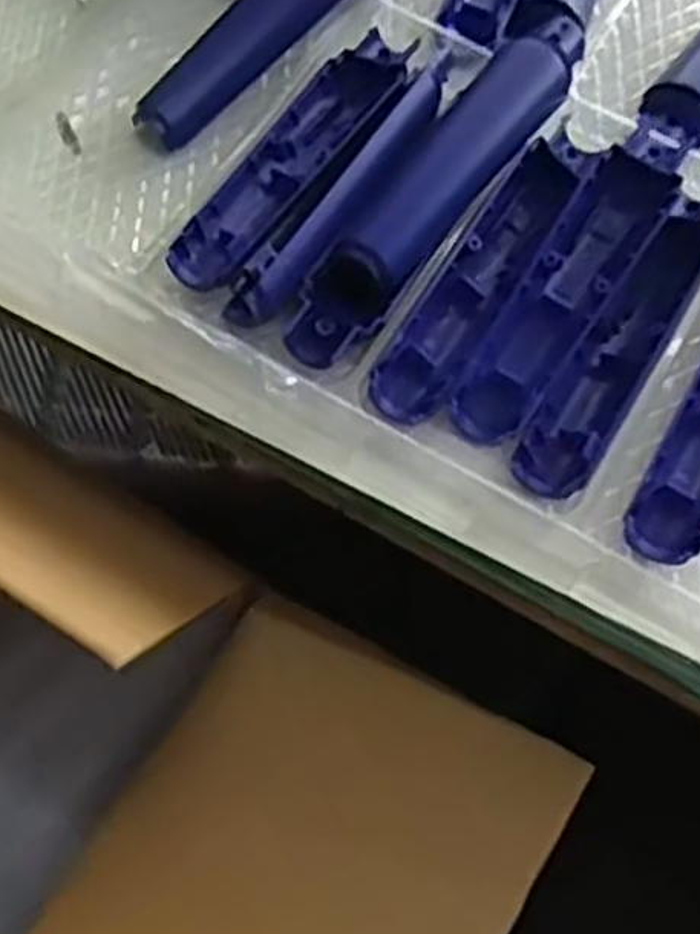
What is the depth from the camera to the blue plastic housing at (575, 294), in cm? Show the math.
Opposite edges: (652, 165), (462, 435)
Real size parallel to the image plane ≈ 14.3 cm
Size in the image = √((652 − 462)² + (435 − 165)²) = 330 px
Focal length ≈ 1090 px
Depth = focal length × real size / size in the image = 1090 × 14.3 / 330 = 47.2 cm
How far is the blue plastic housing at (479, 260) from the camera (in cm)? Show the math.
Opposite edges: (573, 146), (385, 418)
Real size parallel to the image plane ≈ 14.4 cm
Size in the image = √((573 − 385)² + (418 − 146)²) = 331 px
Depth = focal length × real size / size in the image = 1090 × 14.4 / 331 = 47.4 cm
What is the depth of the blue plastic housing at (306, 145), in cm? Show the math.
Opposite edges: (416, 42), (200, 290)
Real size parallel to the image plane ≈ 14.9 cm
Size in the image = √((416 − 200)² + (290 − 42)²) = 329 px
Depth = focal length × real size / size in the image = 1090 × 14.9 / 329 = 49.4 cm
